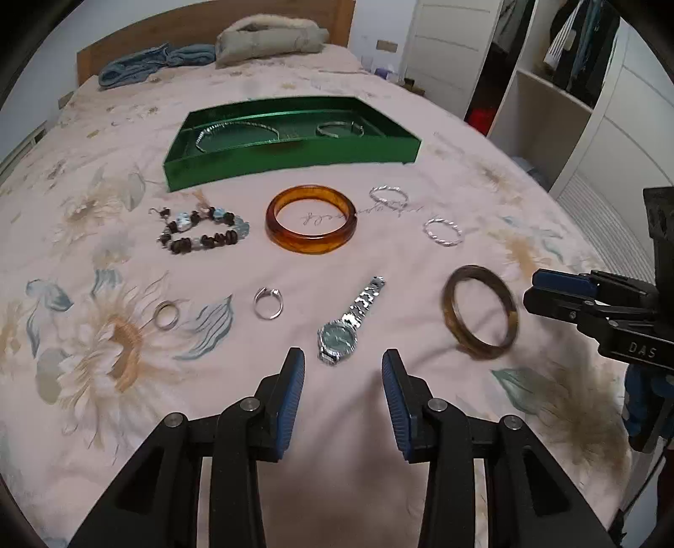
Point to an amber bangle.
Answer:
[310,219]

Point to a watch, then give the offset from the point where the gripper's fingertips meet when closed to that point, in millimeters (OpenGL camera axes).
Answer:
(349,322), offset (5, 12, -31)

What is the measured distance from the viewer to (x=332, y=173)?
25.8 cm

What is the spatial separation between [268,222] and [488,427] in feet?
0.630

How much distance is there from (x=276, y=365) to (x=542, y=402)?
7.91 inches

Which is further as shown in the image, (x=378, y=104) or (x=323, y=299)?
(x=378, y=104)

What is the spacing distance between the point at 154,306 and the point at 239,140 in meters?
0.263

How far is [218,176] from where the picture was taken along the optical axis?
8.98 inches

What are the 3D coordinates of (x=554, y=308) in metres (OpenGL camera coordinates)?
(0.139, -0.014, -0.128)

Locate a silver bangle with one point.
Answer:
[339, 128]

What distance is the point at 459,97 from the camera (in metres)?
1.106

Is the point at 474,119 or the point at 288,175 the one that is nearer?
the point at 288,175

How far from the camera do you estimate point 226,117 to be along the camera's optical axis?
33.8 centimetres

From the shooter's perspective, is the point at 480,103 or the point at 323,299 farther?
the point at 480,103

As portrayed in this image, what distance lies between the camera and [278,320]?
0.508 feet

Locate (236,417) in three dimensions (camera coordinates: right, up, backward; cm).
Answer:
(-3.2, -4.0, -6.7)

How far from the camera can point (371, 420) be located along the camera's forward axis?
129 millimetres

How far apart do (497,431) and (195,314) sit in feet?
0.554

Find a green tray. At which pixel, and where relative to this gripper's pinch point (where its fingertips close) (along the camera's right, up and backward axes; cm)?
(291, 162), offset (-5.4, 16.6, -11.9)

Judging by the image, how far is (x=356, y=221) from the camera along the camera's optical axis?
0.211 metres

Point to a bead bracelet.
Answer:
[202, 229]

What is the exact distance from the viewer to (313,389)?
0.134 meters

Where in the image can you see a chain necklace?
[236, 130]
